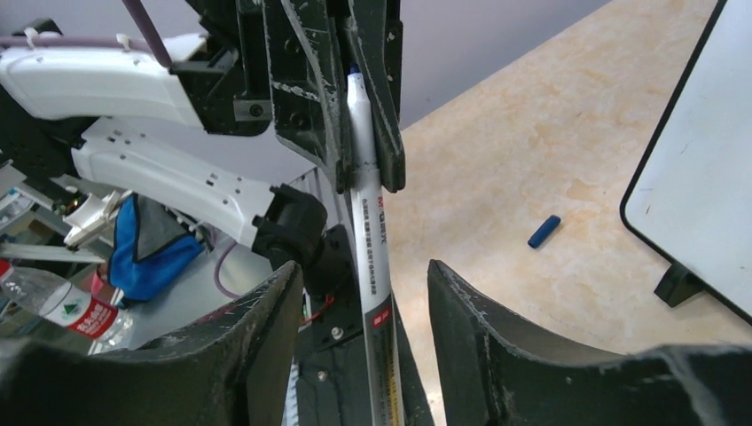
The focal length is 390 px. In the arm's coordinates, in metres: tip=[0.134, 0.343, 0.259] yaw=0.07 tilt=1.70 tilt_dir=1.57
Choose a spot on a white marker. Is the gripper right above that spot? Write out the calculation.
White marker: at (369, 226)
Spot straight below the gripper: below the picture
Gap right in the picture ≈ 0.017 m
Gap up in the picture ≈ -0.011 m (as if seen from straight overhead; perspective puts the point's pixel above the landing spot)
Picture right, in the arm's axes = (cos(yaw), sin(yaw)) = (cos(0.07), sin(0.07)) = (0.998, 0.070)
Picture up, in the arm's axes = (-sin(yaw), cos(yaw)) = (-0.070, 0.998)
Move = gap right × picture right + gap up × picture up = 0.017 × (0.998, 0.070) + (-0.011) × (-0.070, 0.998) = (0.018, -0.010) m
Goal = tip + move = (0.134, 0.343) + (0.018, -0.010) = (0.152, 0.333) m
Distance to move = √(0.018² + (-0.010)²) = 0.021 m
Lined up (within 0.02 m)? 0.021 ≥ 0.02, so no
